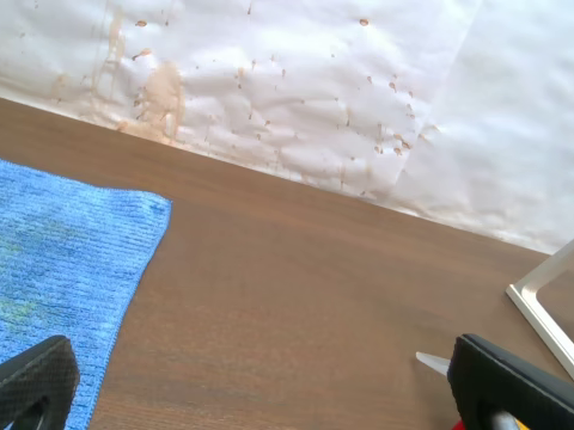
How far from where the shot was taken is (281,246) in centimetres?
46.0

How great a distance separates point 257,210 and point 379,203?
0.25 metres

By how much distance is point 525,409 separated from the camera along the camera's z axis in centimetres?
6.9

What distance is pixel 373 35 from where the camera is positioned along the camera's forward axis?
1.817 ft

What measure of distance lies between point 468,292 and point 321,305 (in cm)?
23.6

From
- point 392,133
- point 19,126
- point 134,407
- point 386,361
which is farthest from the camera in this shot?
point 392,133

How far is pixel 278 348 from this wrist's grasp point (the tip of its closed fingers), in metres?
0.24

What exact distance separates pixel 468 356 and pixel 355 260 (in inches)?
15.99

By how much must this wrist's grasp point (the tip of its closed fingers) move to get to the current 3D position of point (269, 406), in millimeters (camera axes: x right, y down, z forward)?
(-5, 102, 181)

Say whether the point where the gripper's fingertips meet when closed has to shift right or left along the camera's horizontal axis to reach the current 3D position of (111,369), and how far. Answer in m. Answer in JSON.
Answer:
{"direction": "left", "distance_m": 0.113}

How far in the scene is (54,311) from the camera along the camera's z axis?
27.5 centimetres

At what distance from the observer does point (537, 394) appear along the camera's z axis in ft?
0.23

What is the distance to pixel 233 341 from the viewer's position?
1.038 feet

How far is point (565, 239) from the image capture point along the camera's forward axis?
0.74 meters

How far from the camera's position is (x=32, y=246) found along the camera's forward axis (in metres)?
0.32

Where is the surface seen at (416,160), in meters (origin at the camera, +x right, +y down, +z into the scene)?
(0.207, -0.087, 0.643)

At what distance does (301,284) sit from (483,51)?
1.439 ft

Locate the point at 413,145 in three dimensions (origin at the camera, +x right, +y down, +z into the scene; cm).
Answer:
(19.8, -11.0, 63.0)

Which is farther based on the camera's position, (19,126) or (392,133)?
(392,133)

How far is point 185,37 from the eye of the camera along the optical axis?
0.53 meters

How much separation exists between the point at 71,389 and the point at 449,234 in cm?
65.1

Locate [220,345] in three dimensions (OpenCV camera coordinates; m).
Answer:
(-0.054, 0.105, 0.307)

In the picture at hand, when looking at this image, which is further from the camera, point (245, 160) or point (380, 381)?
point (245, 160)

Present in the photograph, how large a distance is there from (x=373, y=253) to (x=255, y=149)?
0.24 meters

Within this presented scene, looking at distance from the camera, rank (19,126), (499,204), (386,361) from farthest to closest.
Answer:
1. (499,204)
2. (19,126)
3. (386,361)

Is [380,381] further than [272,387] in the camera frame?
Yes

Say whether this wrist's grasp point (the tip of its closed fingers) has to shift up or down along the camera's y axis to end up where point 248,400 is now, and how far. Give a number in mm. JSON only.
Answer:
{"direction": "down", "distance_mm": 97}
